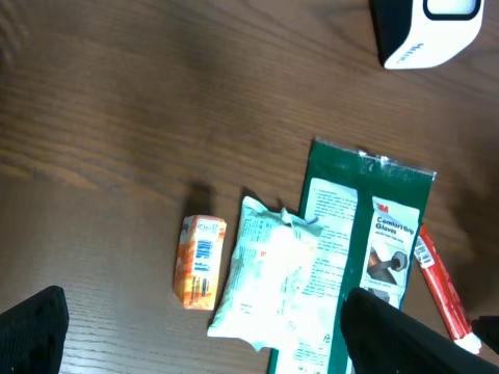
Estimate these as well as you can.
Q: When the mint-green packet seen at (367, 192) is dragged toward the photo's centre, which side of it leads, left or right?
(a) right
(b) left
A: (b)
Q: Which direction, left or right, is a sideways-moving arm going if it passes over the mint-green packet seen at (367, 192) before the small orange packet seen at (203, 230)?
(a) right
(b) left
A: (b)
